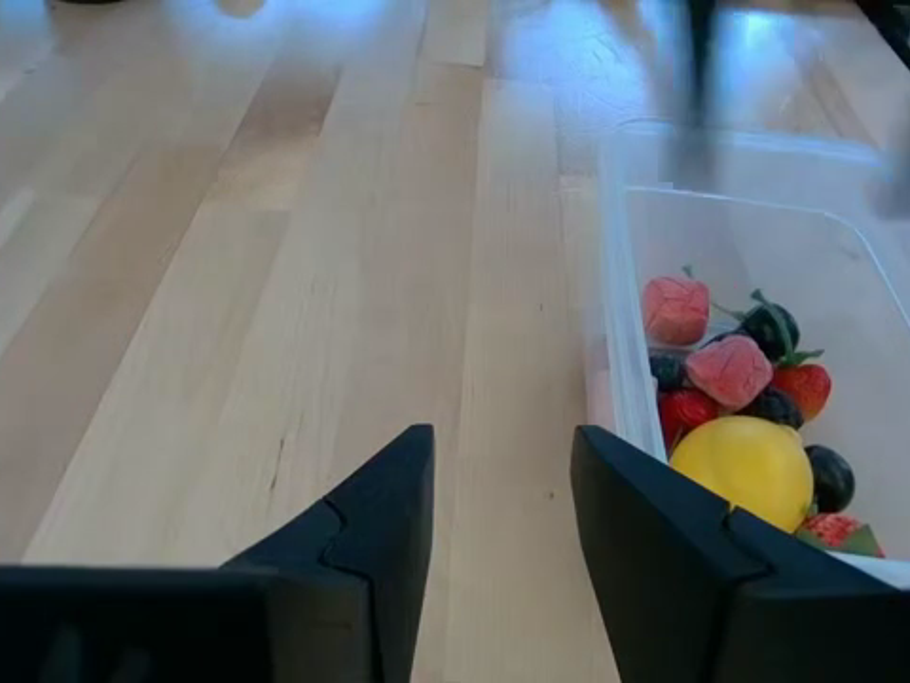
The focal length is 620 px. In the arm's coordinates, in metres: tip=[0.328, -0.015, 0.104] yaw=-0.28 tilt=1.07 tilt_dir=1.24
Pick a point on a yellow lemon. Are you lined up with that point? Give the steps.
Yellow lemon: at (746, 465)
Where the gripper would land if it went straight down: (432, 649)
Error right in the image ≈ 0.109 m
Error up in the image ≈ 0.055 m
Image right, in the arm's axes = (cos(yaw), sin(yaw)) = (cos(-0.28), sin(-0.28)) = (0.961, -0.276)
Image up, in the arm's axes = (-sin(yaw), cos(yaw)) = (0.276, 0.961)
Move = error right · image right + error up · image up = 0.109 · (0.961, -0.276) + 0.055 · (0.276, 0.961) = (0.120, 0.023) m
New position = tip + move = (0.328, -0.015) + (0.120, 0.023) = (0.448, 0.008) m
Distance to move = √(0.120² + 0.023²) = 0.122 m
Lined up (within 0.02 m)? 0.122 ≥ 0.02, so no
